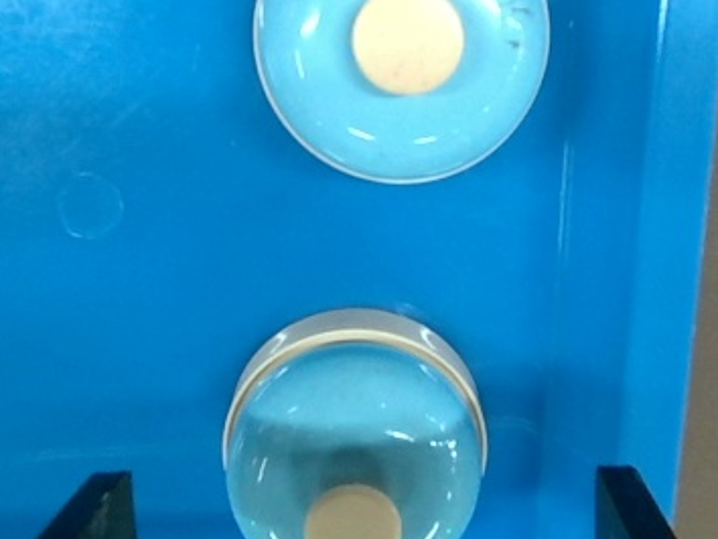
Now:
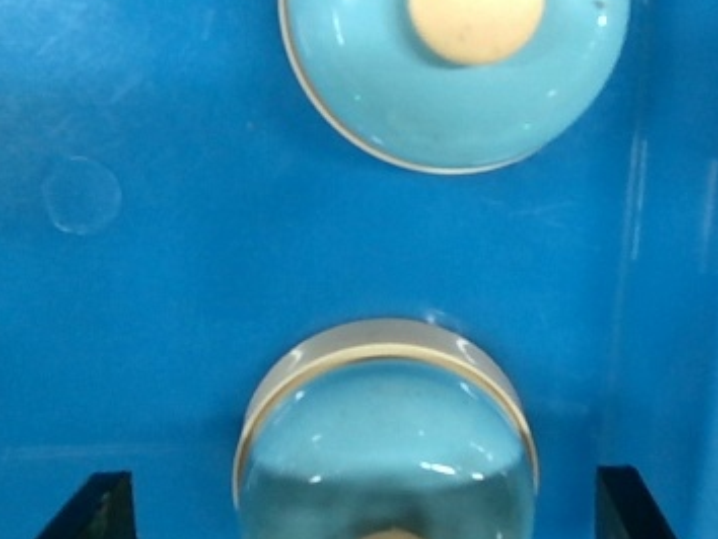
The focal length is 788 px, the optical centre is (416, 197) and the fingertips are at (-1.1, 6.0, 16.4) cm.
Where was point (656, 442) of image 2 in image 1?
[589, 412]
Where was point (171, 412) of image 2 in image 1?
[169, 392]
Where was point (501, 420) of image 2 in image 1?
[452, 394]
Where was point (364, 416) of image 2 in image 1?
[332, 390]
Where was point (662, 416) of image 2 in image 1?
[593, 389]
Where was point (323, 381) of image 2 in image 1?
[298, 361]
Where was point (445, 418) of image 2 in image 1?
[402, 392]
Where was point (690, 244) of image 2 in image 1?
[611, 239]
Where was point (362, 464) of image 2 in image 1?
[331, 430]
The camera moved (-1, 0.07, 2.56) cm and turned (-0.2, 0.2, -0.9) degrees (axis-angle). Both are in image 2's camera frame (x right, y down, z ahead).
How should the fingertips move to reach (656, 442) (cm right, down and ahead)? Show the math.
Match in image 1: (589, 412)
Lens distortion: small
Corrected for the turn = (589, 412) rotated by (0.2, -0.2, 0.9) degrees = (583, 412)
Parallax in x = 583 - 656 = -73 px
Pixels from centre = 583 - 416 = 167 px
Depth = (focal length * move right - pixels from centre * move ahead) / parallax = (788 * (-1) - 167 * 2.56) / (-73) = (-788 - 427.52) / (-73) = -1215.52 / (-73) = 16.7 cm
Right of the camera = (x - centre x) * depth / focal length = (656 - 416) * 16.7 / 788 = 5.1 cm
Down from the camera = (y - centre y) * depth / focal length = (442 - 197) * 16.7 / 788 = 5.2 cm
Offset = (right, down, depth) - fingertips = (5.1, 5.2, 16.7) - (-1.1, 6.0, 16.4) = (6.2, -0.8, 0.3) cm
Is that point where the fingertips would close? no
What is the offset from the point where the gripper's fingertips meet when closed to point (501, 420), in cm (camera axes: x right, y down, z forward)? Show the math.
Match in image 1: (452, 394)
Lens distortion: small
Corrected for the turn = (452, 394) rotated by (0.2, -0.2, 0.9) degrees = (446, 392)
Parallax in x = 446 - 501 = -55 px
Pixels from centre = 446 - 416 = 30 px
Depth = (focal length * move right - pixels from centre * move ahead) / parallax = (788 * (-1) - 30 * 2.56) / (-55) = (-788 - 76.8) / (-55) = -864.8 / (-55) = 15.7 cm
Right of the camera = (x - centre x) * depth / focal length = (501 - 416) * 15.7 / 788 = 1.7 cm
Down from the camera = (y - centre y) * depth / focal length = (420 - 197) * 15.7 / 788 = 4.4 cm
Offset = (right, down, depth) - fingertips = (1.7, 4.4, 15.7) - (-1.1, 6.0, 16.4) = (2.8, -1.6, -0.7) cm
Is that point where the fingertips would close? maybe
